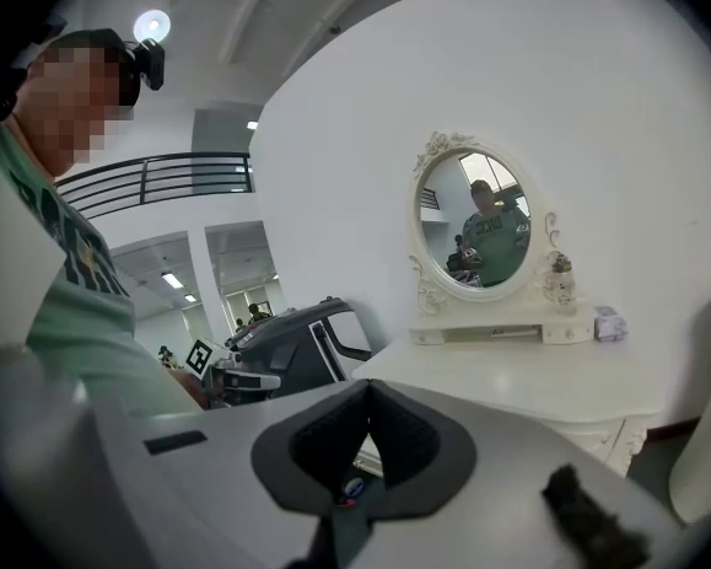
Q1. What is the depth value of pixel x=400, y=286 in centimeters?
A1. 98.9 cm

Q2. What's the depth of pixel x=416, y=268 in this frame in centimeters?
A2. 86.1 cm

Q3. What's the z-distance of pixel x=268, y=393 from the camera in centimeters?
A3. 29.8 cm

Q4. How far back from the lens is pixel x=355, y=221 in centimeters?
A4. 112.5 cm

